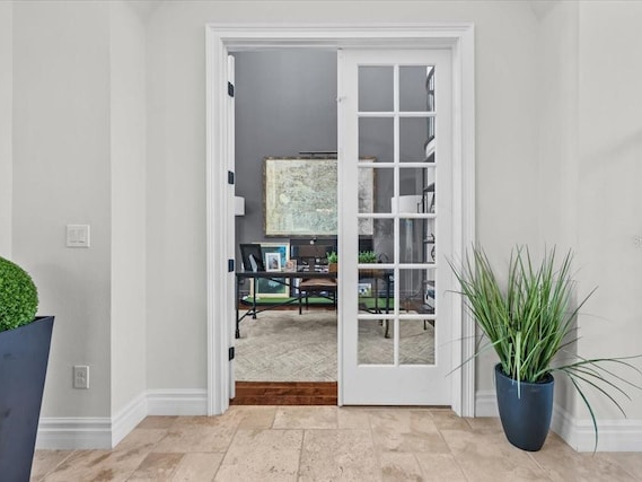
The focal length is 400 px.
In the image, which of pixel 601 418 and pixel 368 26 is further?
pixel 368 26

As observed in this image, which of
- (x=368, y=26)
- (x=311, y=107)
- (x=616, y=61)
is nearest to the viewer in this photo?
(x=616, y=61)

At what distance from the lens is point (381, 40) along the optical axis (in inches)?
95.2

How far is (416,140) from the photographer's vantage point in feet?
8.30

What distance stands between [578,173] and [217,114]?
6.63 ft

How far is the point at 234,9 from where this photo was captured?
2403mm

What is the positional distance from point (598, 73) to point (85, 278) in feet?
9.24

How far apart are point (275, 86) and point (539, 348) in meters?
5.71

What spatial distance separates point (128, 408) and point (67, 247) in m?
0.93

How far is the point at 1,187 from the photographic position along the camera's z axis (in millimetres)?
2044

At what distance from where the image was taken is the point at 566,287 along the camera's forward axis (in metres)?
2.11

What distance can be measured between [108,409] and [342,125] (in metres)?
2.07

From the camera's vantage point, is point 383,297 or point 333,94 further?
point 333,94

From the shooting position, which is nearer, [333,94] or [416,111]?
[416,111]

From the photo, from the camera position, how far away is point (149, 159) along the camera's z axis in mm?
2430

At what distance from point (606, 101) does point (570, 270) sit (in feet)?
2.87

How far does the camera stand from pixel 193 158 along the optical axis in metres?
2.43

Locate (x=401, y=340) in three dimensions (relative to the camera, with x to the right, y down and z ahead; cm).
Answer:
(51, 63, 253)

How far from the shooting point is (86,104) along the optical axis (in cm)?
210

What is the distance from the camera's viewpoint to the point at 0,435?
1491mm

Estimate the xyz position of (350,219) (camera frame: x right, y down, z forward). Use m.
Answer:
(0.19, -0.14, 2.53)

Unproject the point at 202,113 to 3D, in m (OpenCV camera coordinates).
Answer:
(-0.71, -0.77, 2.42)

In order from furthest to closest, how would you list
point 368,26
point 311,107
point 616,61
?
point 311,107, point 368,26, point 616,61
